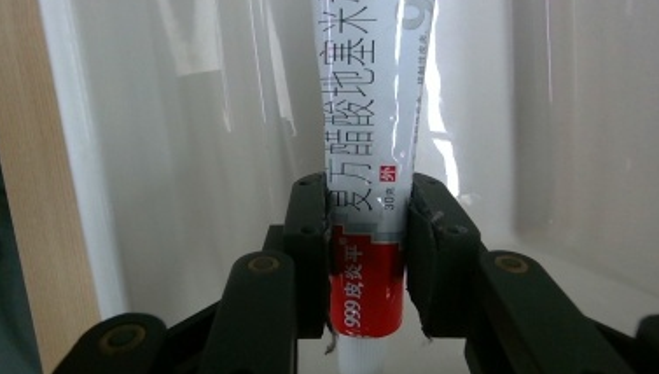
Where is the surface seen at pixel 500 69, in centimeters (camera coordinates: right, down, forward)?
(8.8, -6.1, 19.3)

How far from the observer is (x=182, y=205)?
213 millimetres

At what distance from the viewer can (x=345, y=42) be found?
0.079 meters

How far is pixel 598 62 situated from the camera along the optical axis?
0.622ft

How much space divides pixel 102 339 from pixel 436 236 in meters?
0.061

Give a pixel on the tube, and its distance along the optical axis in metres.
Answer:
(371, 193), 0.090 metres

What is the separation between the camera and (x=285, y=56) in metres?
0.197

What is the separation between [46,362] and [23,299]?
5.03 inches

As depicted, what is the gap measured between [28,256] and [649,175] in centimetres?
34.8

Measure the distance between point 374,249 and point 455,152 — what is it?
124mm

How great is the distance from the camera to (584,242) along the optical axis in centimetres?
20.2

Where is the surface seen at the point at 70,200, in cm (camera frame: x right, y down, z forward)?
(-14.8, 0.7, 21.8)

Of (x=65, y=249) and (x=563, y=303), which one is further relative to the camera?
(x=65, y=249)

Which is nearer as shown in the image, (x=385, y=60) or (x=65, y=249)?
(x=385, y=60)

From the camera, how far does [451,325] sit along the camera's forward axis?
3.17 inches

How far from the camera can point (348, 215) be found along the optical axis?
93 millimetres

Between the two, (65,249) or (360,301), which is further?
(65,249)

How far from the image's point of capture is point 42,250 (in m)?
0.223
